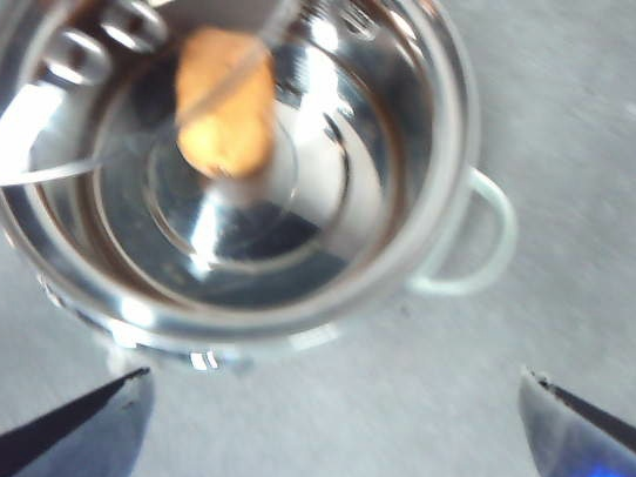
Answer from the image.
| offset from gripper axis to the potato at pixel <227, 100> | left by 6 cm / up by 6 cm |
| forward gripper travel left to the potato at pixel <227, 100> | 17 cm |
